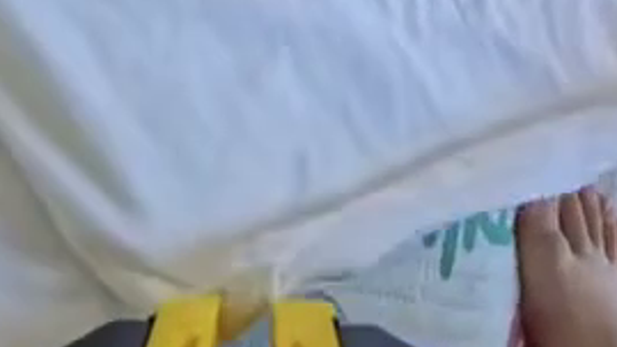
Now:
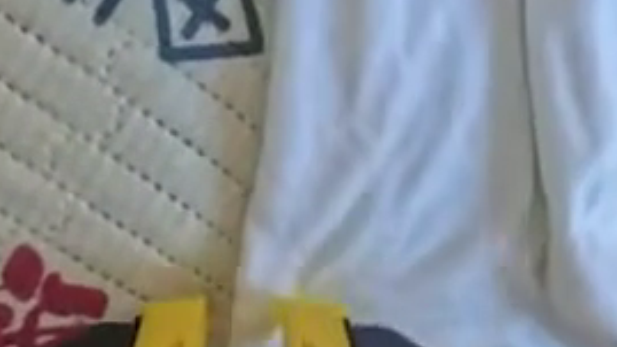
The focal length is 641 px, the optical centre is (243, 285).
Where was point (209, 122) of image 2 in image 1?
out of view
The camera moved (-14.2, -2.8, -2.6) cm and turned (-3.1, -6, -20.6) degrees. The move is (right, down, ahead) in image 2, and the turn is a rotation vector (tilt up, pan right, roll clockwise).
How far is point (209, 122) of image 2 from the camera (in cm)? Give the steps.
Match in image 1: out of view, so can't triangulate
Depth by eye ≈ 17.6 cm
